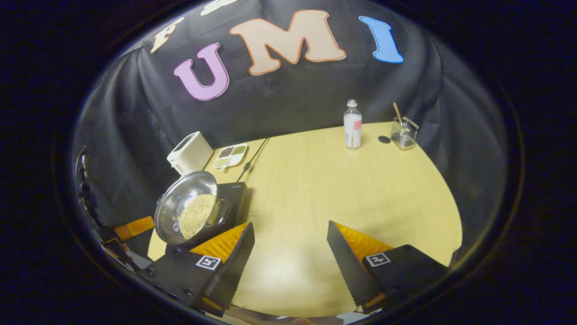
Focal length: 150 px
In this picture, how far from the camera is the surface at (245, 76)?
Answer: Around 17.4 inches.
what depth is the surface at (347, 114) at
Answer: Somewhere near 15.2 inches.
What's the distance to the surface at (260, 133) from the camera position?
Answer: About 25.1 inches from the camera.
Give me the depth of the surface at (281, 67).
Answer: The camera is 16.5 inches from the surface at (281, 67).
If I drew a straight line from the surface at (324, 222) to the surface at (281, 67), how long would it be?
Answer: About 22.7 inches.
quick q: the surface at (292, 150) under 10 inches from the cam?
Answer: no
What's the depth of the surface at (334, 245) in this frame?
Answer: About 4.5 inches.
